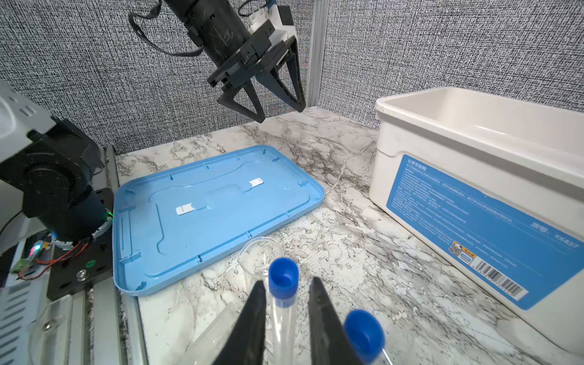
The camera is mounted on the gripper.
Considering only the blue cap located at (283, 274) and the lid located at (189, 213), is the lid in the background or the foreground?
the background
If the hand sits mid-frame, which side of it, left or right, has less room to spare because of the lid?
left
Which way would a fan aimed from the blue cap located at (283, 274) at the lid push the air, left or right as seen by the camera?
left
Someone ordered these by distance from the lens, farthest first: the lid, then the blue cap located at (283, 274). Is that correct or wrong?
correct
